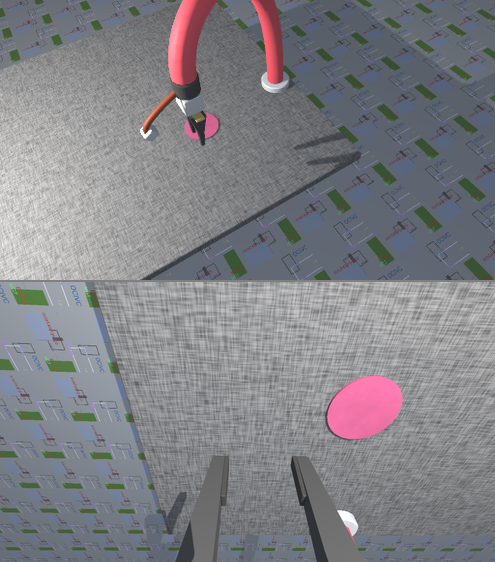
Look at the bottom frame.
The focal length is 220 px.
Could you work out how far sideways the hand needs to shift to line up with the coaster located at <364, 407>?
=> right 15.9 centimeters
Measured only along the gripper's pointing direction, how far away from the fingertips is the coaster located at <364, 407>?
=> about 16.9 centimeters
